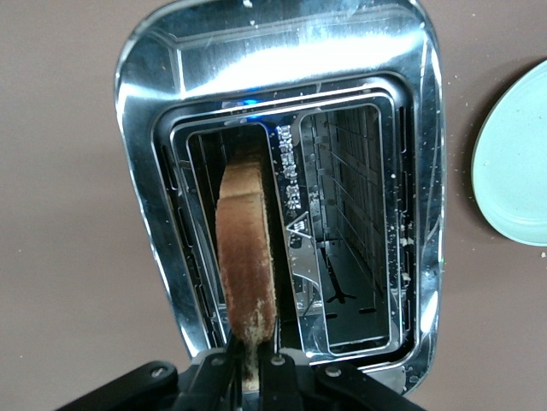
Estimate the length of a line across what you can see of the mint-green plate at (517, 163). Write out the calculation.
Actual size ≈ 15.6 cm
Edges: (508, 89), (508, 238)
Size in pixels = 238 - 89 = 149 px
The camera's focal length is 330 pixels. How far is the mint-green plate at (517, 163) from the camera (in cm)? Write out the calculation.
Distance from the camera = focal length * actual size / size in pixels = 330 * 15.6 / 149 = 34.6 cm
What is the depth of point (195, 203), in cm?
16.1
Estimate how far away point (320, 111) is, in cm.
14.8
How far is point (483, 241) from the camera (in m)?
0.381
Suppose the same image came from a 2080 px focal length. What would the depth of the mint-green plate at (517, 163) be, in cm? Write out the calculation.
Distance from the camera = focal length * actual size / size in pixels = 2080 * 15.6 / 149 = 217.8 cm
